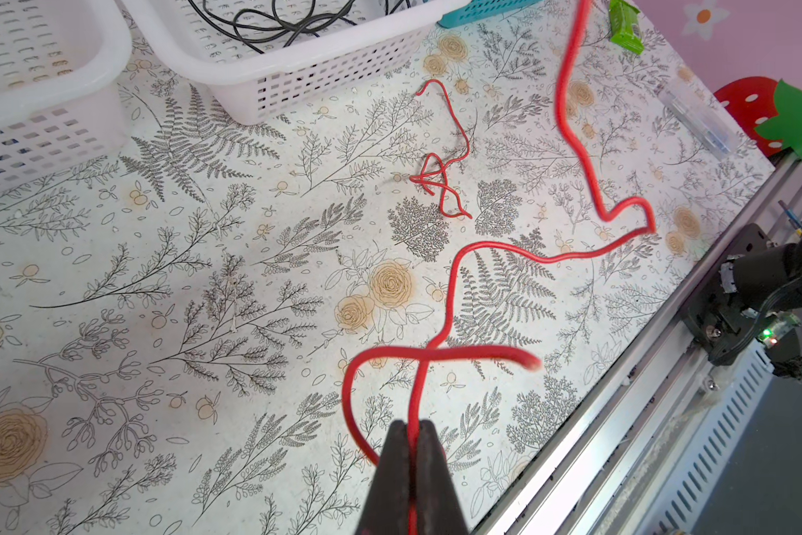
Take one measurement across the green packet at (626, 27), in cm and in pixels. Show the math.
True size: about 7.5 cm
Edge pixels: (625, 1), (627, 50)
Size in pixels = sqrt((627 - 625)^2 + (50 - 1)^2) = 49 px
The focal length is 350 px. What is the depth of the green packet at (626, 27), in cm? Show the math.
Depth = focal length * true size / size in pixels = 350 * 7.5 / 49 = 53.6 cm
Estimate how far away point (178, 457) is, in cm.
23.1
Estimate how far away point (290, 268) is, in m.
0.29
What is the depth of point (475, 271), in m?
0.33
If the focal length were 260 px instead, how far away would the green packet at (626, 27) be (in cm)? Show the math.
Depth = focal length * true size / size in pixels = 260 * 7.5 / 49 = 39.8 cm
